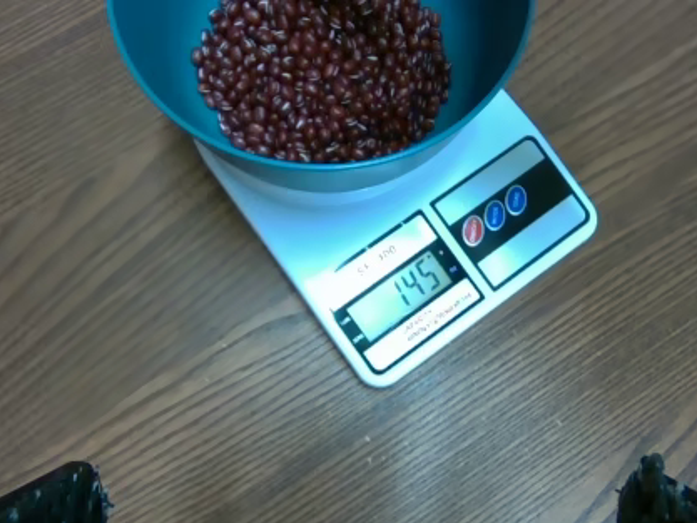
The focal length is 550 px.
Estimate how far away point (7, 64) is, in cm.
31.1
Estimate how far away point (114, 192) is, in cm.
29.7
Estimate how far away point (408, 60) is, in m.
0.260
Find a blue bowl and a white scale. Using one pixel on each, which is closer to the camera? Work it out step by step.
Blue bowl: at (157, 25), depth ~ 23.4 cm
White scale: at (407, 256), depth ~ 27.3 cm
Comparison: 23.4 < 27.3
Closer: blue bowl
